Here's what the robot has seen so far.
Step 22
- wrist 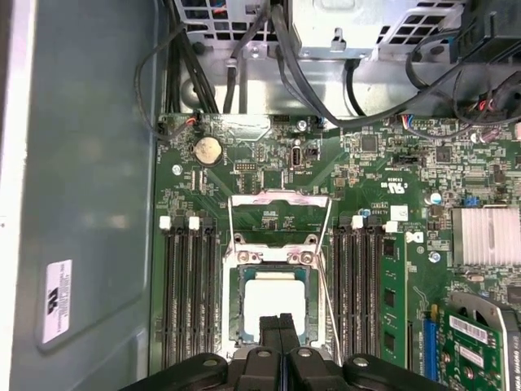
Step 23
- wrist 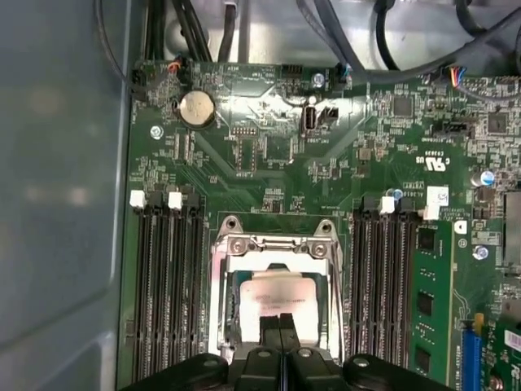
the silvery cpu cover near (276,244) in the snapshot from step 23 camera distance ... 18.4cm
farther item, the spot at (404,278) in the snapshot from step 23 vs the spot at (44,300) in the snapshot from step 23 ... The spot at (404,278) in the snapshot from step 23
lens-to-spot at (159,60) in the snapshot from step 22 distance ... 24.8cm
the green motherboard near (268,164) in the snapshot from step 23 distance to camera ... 19.1cm
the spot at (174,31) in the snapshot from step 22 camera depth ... 23.7cm
